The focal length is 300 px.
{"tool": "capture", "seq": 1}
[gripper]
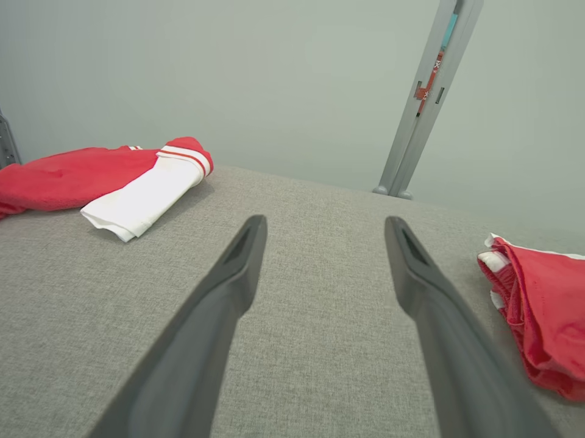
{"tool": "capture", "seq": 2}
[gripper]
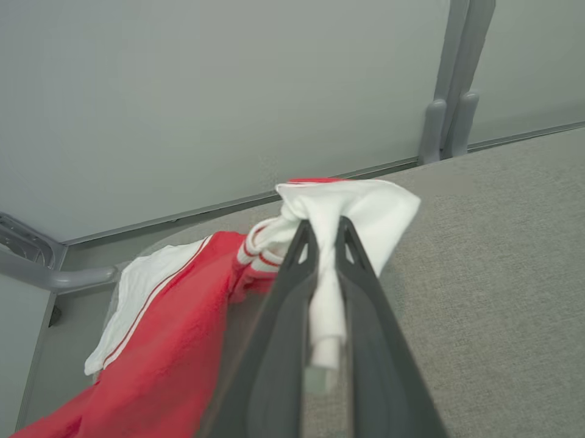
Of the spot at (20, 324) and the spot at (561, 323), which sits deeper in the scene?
The spot at (20, 324)

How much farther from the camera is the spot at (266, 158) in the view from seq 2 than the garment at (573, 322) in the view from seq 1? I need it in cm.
44.6 centimetres

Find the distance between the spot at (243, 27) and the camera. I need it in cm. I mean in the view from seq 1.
59.5 centimetres

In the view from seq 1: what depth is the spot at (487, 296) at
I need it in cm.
28.3 centimetres

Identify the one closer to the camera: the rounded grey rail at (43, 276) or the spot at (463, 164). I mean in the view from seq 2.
The spot at (463, 164)

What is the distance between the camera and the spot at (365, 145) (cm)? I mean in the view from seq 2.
64.7 centimetres

